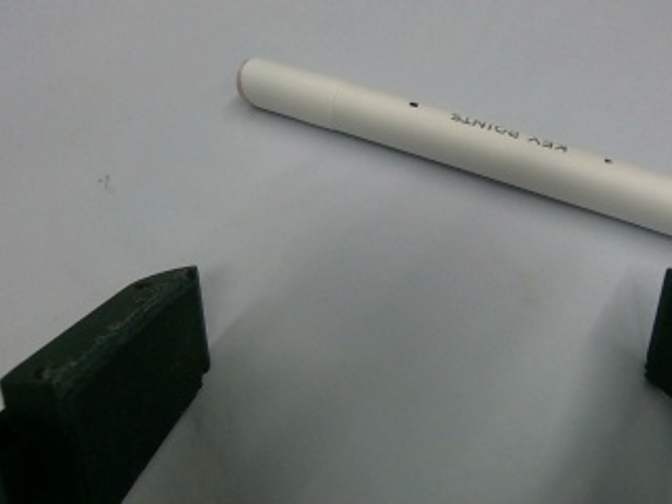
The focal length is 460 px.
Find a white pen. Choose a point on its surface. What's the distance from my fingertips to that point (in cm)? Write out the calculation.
Where the fingertips would meet: at (425, 282), depth ≈ 11.4 cm
White pen: at (528, 164), depth ≈ 11.0 cm
Ahead = object depth - fingertip depth = 11.0 - 11.4 = -0.4 cm
Right of the fingertips ≈ 2.4 cm
Down from the fingertips ≈ -2.9 cm
Straight-line distance = sqrt(ahead^2 + right^2 + down^2) = sqrt((-0.4)^2 + 2.4^2 + (-2.9)^2) = 3.8 cm
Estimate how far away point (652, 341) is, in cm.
9.2
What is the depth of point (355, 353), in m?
0.100
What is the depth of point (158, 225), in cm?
11.4
